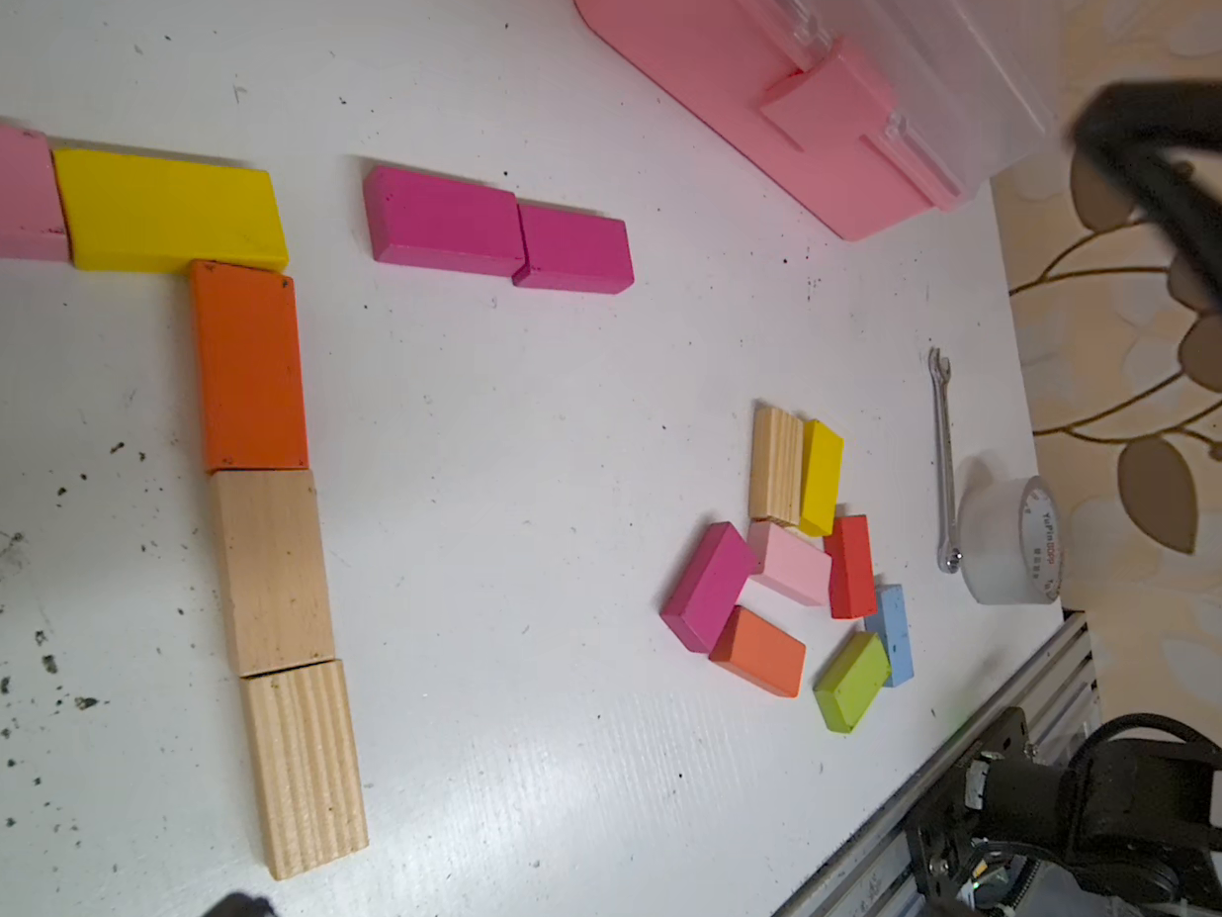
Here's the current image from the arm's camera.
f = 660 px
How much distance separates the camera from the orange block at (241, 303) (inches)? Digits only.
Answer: 8.2
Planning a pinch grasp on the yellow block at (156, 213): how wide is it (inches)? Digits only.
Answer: 1.3
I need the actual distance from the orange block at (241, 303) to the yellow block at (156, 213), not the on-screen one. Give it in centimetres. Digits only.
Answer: 3.1
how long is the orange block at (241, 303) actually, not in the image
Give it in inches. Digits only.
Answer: 2.4
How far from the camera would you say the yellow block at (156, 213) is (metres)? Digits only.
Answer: 0.197
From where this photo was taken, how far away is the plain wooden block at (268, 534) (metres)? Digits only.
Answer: 0.209
